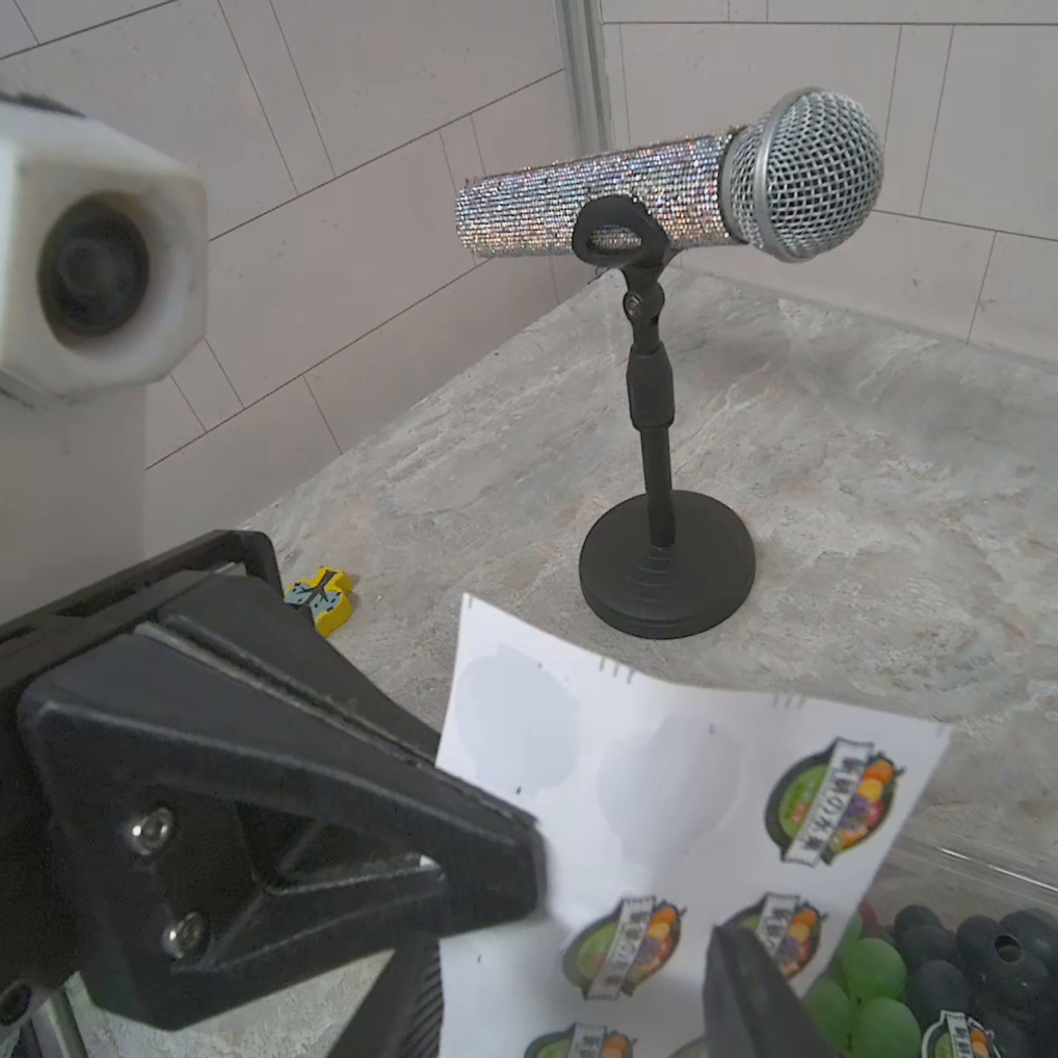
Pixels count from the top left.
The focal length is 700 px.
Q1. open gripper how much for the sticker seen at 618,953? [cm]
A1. 1.3 centimeters

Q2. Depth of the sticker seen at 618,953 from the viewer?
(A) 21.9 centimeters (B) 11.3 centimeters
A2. B

